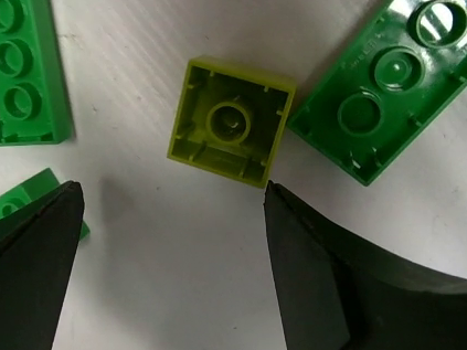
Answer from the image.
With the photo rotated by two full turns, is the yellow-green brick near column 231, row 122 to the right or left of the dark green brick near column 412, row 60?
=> left
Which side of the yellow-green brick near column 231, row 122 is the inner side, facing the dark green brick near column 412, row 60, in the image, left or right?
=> right
